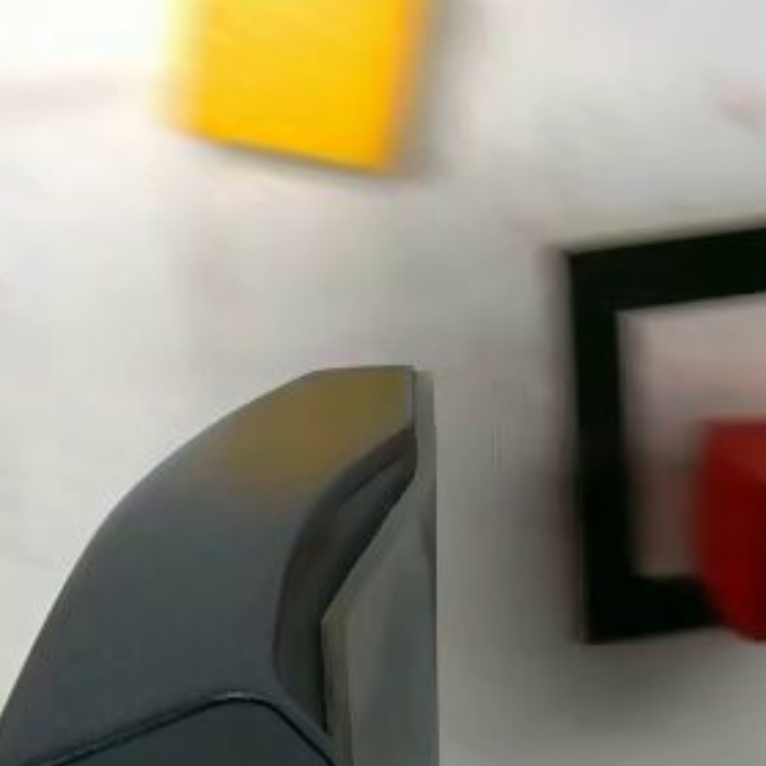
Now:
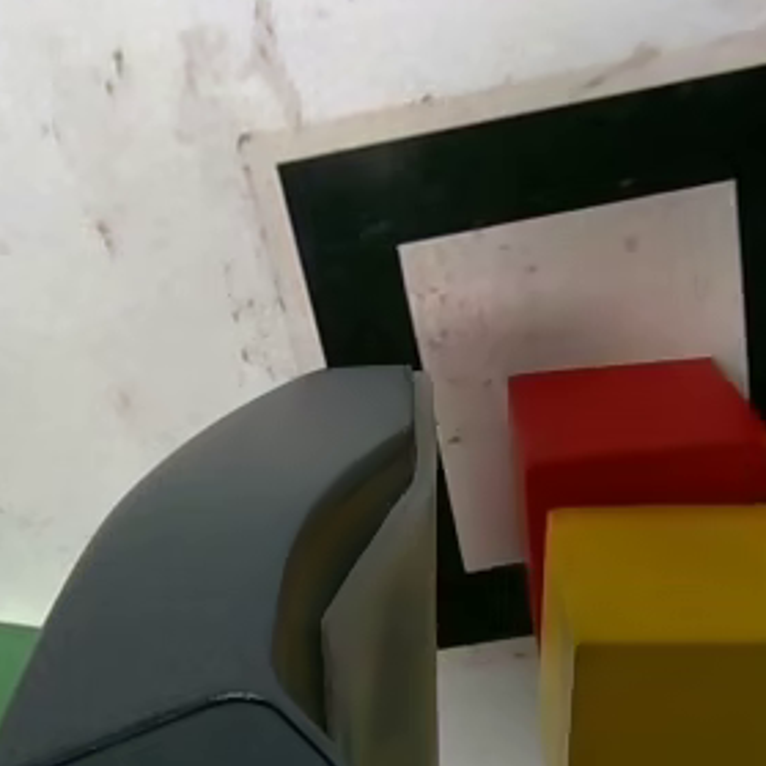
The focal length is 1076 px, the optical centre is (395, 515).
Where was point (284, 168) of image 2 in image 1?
[565, 254]
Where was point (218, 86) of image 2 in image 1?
[518, 189]
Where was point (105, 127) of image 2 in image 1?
[426, 214]
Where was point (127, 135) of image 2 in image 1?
[442, 221]
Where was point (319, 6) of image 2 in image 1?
[604, 137]
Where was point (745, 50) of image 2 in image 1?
out of view
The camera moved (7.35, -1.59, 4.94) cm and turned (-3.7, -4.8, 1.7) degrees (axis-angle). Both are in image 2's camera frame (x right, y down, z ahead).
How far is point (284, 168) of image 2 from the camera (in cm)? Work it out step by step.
In image 1: (565, 254)
Lens distortion: small
With the camera's turn undone = (565, 254) rotated by (3.7, 4.8, -1.7) degrees = (654, 167)
Shift in x = 654 - 284 = 370 px
Pixels from centre = 654 - 395 = 259 px
Depth = (focal length * move right - pixels from centre * move ahead) / shift = (1076 * 7.35 - 259 * 4.94) / 370 = (7908.6 - 1279.46) / 370 = 6629.14 / 370 = 17.9 cm
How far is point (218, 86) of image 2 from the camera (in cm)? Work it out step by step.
In image 1: (518, 189)
Lens distortion: small
With the camera's turn undone = (518, 189) rotated by (3.7, 4.8, -1.7) degrees = (603, 102)
Shift in x = 603 - 218 = 385 px
Pixels from centre = 603 - 395 = 208 px
Depth = (focal length * move right - pixels from centre * move ahead) / shift = (1076 * 7.35 - 208 * 4.94) / 385 = (7908.6 - 1027.52) / 385 = 6881.08 / 385 = 17.9 cm
